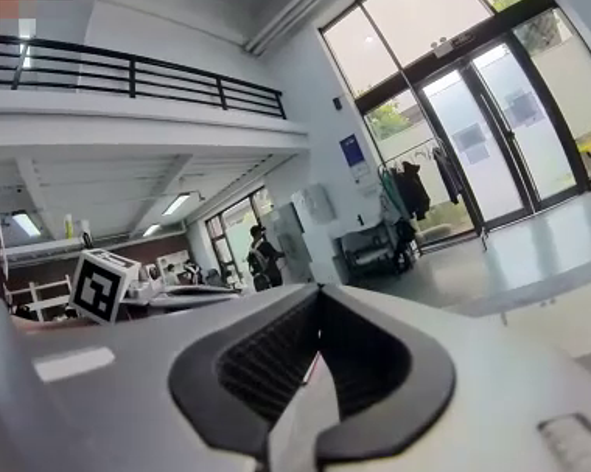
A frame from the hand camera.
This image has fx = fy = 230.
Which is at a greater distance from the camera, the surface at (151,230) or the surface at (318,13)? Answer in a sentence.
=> Of the surface at (151,230) and the surface at (318,13), the more remote from the camera is the surface at (151,230).
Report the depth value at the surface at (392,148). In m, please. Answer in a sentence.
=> The surface at (392,148) appears at a camera distance of 3.09m.
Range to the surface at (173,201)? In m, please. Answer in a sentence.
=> The distance from the camera to the surface at (173,201) comes out to 3.89m.
